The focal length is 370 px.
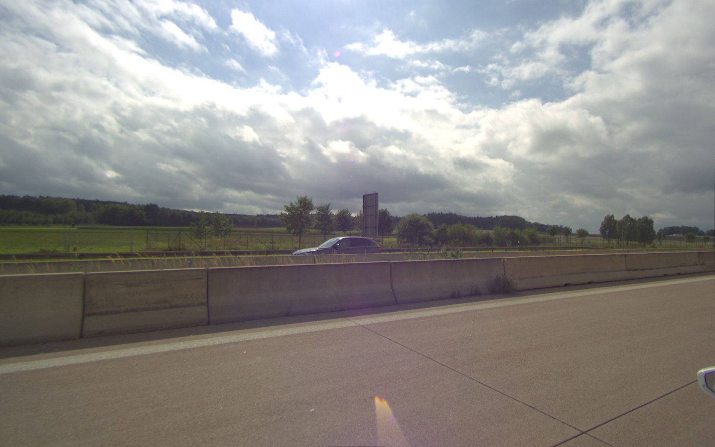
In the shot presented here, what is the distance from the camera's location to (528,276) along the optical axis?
31.9 ft

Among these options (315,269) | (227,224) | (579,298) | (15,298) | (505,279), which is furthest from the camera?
(227,224)

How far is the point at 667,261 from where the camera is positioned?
14078mm

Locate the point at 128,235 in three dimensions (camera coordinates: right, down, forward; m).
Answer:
(-18.86, 0.71, 29.87)

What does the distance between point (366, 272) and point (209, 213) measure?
4655 centimetres

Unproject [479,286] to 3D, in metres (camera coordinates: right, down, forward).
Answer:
(2.82, 1.38, 8.70)

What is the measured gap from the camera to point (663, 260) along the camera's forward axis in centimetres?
1389

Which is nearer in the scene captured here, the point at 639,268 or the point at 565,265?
the point at 565,265

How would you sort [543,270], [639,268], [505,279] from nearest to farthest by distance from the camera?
1. [505,279]
2. [543,270]
3. [639,268]

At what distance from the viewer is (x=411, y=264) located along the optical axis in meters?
7.82

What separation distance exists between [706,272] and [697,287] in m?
4.79

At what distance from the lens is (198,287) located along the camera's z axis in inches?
225

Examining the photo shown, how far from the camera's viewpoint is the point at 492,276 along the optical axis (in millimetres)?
8870

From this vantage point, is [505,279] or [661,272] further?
[661,272]

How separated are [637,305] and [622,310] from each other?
0.66m

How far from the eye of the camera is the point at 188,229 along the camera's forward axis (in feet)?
153

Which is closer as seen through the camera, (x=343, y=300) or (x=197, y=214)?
(x=343, y=300)

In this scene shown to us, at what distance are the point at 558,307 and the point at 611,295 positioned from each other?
2246mm

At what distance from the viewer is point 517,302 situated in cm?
740

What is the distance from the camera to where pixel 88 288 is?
498 centimetres

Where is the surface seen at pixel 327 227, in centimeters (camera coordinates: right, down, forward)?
(-553, 23, 6135)

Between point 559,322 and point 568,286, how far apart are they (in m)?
4.31

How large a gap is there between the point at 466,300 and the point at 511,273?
2.35m
